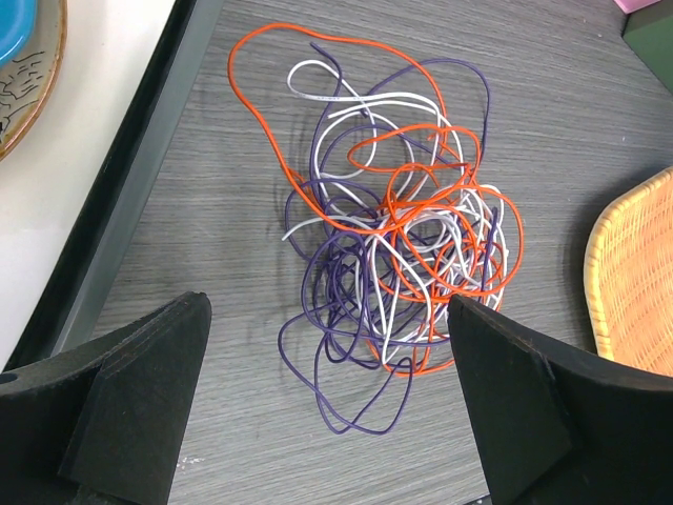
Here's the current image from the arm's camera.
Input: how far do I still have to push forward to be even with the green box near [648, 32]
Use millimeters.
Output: approximately 275 millimeters
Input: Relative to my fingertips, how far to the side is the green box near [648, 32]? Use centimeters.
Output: 26.3 centimeters right
